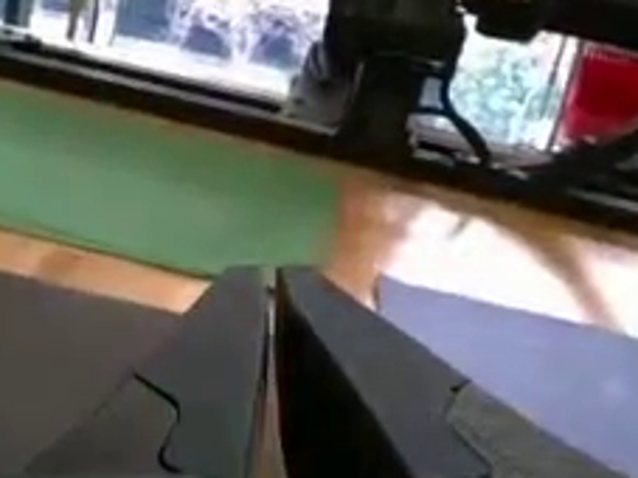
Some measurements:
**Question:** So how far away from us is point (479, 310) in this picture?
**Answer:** About 53.2 cm.

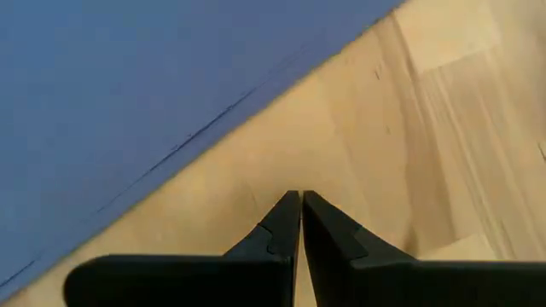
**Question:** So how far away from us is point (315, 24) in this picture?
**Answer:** About 11.4 cm.

